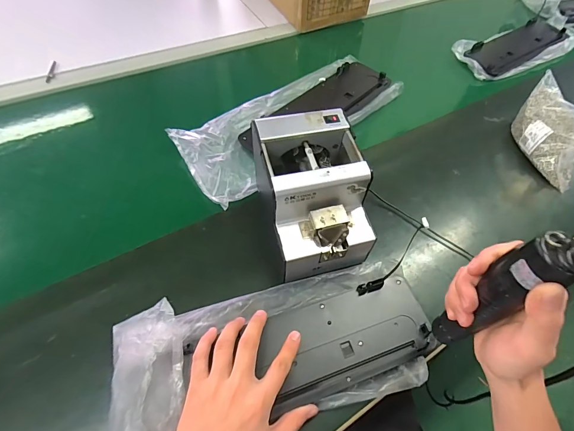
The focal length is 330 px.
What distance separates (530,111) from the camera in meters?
0.606

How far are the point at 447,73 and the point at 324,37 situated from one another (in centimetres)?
47.5

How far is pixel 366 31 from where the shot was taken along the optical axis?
909 millimetres

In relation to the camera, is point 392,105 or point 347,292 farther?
point 392,105

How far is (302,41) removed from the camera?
33.38 inches

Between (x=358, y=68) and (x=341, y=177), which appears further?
(x=358, y=68)

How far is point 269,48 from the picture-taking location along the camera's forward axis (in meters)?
1.039

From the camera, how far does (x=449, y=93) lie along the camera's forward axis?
1.085 metres

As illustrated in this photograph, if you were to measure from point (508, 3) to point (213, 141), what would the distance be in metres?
1.029

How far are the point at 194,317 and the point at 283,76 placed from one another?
88.5cm

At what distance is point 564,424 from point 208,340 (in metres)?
1.211

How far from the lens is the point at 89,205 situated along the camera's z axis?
1.501m

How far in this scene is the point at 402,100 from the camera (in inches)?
43.06

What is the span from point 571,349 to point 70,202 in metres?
2.058

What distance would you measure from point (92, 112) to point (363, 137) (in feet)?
3.298

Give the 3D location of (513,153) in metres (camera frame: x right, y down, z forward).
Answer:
(0.470, -0.130, 0.646)

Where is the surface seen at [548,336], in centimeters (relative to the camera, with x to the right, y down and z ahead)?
(19.5, 9.0, 23.0)

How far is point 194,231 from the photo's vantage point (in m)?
0.509

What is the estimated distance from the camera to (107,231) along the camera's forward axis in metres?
1.717

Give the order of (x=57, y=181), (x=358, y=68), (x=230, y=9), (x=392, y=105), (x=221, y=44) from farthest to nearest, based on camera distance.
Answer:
(x=57, y=181)
(x=392, y=105)
(x=230, y=9)
(x=221, y=44)
(x=358, y=68)

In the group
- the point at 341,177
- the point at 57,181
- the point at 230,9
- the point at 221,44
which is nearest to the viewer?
the point at 341,177

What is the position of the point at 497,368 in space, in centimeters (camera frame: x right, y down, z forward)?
(18.3, 13.3, 27.2)

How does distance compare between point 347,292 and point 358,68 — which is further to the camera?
point 358,68
